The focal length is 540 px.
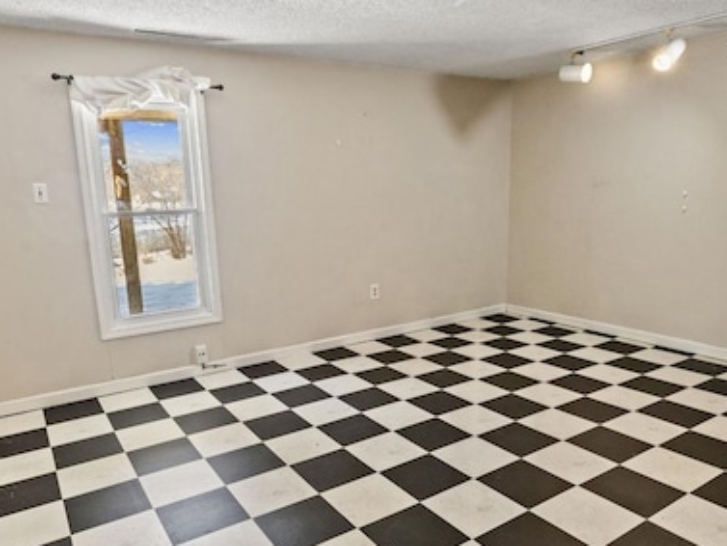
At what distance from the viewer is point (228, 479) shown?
2.33 metres

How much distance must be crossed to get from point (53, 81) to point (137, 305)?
1.48 m

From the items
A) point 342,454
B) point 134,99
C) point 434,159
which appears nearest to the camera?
point 342,454

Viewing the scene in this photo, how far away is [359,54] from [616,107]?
2012mm

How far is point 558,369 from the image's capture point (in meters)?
3.64

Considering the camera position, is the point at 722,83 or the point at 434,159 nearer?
the point at 722,83

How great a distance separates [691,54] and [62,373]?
455cm

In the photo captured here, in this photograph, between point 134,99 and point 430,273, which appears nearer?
point 134,99

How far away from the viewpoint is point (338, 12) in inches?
115

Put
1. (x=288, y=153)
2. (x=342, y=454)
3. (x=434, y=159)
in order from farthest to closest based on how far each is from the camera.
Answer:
(x=434, y=159), (x=288, y=153), (x=342, y=454)

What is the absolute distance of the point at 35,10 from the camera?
275 centimetres

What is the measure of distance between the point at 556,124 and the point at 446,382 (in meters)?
2.57

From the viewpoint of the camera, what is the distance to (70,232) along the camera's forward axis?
3.18 metres

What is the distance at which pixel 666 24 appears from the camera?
10.8ft

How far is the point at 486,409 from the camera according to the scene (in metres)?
2.98

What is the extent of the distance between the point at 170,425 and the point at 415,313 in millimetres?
2440

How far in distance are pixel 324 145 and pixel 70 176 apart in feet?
5.64

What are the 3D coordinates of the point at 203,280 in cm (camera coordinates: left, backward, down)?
(109, -368, 6)

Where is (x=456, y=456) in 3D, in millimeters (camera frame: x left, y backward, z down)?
(-434, -2479, 862)

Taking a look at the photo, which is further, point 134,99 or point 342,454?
point 134,99

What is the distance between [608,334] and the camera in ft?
14.5

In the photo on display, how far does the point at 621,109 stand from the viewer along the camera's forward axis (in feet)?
13.7

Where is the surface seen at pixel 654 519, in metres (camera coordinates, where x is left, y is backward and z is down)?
(-1.09, -1.96, 0.93)
